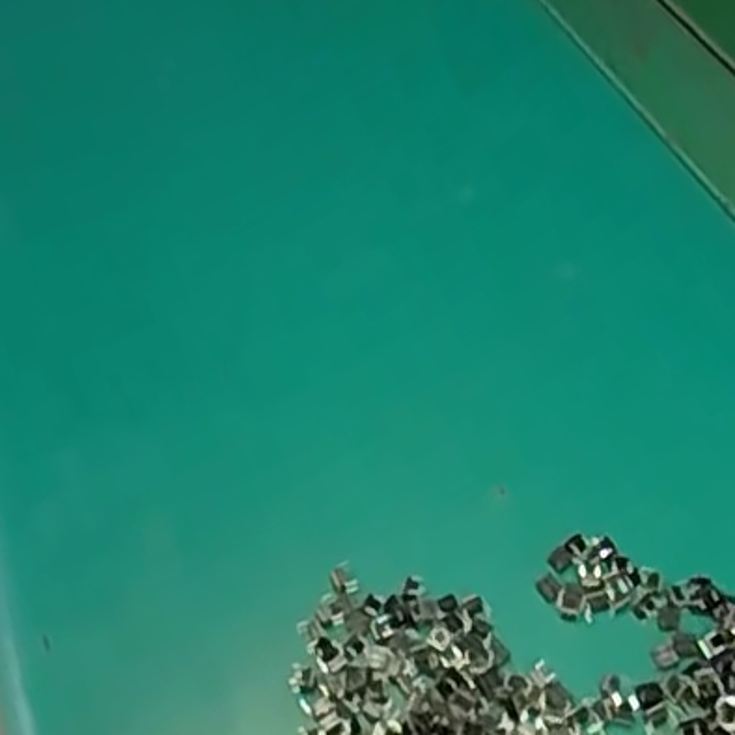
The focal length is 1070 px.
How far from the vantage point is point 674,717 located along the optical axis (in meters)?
0.308

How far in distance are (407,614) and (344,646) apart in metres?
0.021

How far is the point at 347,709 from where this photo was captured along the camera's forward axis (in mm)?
314

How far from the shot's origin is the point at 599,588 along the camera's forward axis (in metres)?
0.331

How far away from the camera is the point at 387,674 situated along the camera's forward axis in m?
0.320

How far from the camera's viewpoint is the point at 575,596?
0.331 m

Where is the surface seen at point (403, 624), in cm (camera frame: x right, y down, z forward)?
(1.1, 7.6, 32.6)

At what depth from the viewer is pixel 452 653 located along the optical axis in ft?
1.049

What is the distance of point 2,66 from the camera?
0.906 metres

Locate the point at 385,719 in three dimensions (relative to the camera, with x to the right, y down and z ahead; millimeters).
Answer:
(5, 99, 311)

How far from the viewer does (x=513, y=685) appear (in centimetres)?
31.3

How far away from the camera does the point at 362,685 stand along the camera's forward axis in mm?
316

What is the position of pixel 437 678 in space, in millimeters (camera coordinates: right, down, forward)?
(20, 89, 315)
